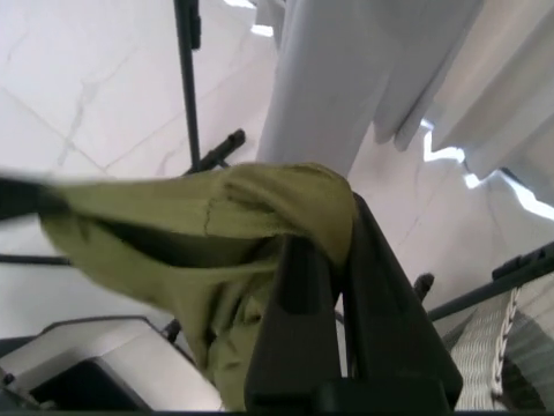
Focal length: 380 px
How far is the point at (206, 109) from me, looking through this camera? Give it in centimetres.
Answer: approximately 124.4 cm
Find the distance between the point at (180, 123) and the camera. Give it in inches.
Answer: approximately 47.2 in
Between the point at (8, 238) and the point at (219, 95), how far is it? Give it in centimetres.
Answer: approximately 73.7 cm
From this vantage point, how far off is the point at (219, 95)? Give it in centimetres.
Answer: approximately 128.0 cm
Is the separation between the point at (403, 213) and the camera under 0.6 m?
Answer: no
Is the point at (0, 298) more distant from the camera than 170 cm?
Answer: no
